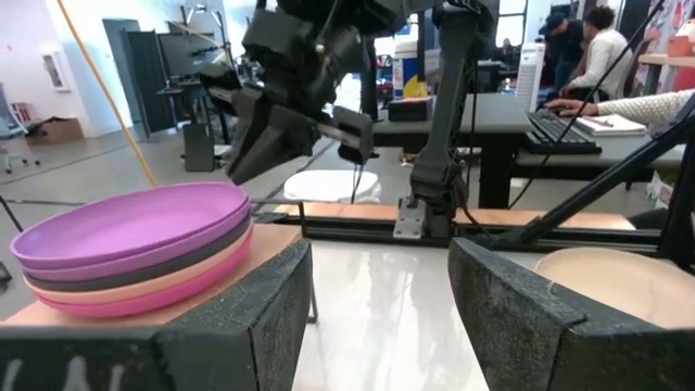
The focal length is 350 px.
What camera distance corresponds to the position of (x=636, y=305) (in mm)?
456

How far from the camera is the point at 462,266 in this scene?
95 millimetres

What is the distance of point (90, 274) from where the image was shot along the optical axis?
0.820 feet

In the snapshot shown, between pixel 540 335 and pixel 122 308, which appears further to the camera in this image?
pixel 122 308

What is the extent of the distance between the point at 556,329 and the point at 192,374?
0.183ft

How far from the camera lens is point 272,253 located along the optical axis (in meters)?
0.37

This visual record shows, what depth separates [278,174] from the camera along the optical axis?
350.0 cm

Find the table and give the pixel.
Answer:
[462, 133]

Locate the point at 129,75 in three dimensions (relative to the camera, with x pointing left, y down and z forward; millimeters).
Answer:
(3003, -1673, 4737)

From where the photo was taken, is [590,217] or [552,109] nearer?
[590,217]

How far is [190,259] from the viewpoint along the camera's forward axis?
0.937 feet

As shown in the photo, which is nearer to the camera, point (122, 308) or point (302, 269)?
point (302, 269)

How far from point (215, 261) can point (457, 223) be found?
1.620 ft

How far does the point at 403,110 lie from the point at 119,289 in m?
0.86

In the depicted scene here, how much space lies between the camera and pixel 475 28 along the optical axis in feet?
1.75

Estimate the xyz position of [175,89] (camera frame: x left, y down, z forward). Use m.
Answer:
(1.816, -1.129, 3.624)

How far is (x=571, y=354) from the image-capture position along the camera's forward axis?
0.06m

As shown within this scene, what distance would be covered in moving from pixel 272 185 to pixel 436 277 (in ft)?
9.16
